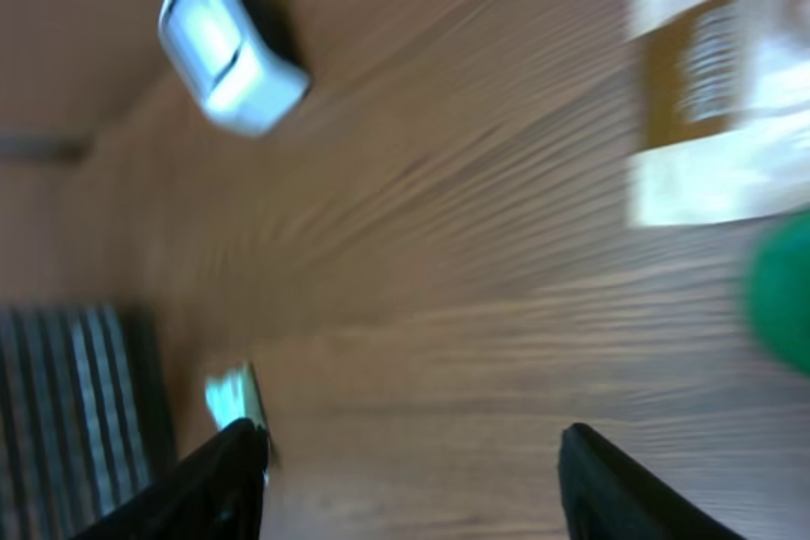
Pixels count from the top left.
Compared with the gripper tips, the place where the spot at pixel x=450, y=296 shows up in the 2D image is higher.
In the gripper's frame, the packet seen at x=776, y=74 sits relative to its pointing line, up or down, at 6.0 cm up.
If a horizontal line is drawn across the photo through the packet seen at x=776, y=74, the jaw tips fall below it.
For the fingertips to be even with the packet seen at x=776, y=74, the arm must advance 16.5 cm.
